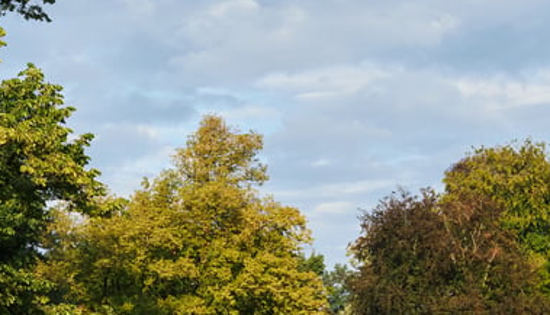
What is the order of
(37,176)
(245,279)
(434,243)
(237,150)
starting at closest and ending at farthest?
(37,176)
(245,279)
(237,150)
(434,243)

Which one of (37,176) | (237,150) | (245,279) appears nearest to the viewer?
(37,176)

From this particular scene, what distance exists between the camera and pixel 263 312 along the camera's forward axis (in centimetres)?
5569

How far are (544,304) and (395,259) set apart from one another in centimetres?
1045

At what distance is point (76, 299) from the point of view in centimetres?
5699

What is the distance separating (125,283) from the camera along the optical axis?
55.6 metres

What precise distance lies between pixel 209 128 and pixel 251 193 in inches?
209

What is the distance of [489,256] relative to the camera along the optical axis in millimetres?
79000

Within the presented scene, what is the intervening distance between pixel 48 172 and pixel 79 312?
23.2ft

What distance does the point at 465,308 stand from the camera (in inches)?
2966

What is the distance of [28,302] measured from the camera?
3860 centimetres

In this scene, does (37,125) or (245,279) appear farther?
(245,279)

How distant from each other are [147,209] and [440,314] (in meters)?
27.6

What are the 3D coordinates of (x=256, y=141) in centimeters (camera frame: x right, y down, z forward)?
(-111, -92, 6405)

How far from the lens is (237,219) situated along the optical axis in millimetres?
56721

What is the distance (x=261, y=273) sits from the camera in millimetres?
54311

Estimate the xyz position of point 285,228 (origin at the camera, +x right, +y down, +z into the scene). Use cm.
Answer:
(50, 367, 5704)

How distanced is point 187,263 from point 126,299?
3.98m

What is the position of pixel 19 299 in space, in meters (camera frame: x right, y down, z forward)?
(-8.93, 4.99, 37.74)

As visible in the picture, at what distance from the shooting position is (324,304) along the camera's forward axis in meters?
57.8

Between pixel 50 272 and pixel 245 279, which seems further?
pixel 50 272

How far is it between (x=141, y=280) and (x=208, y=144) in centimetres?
1057

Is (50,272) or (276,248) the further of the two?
(50,272)
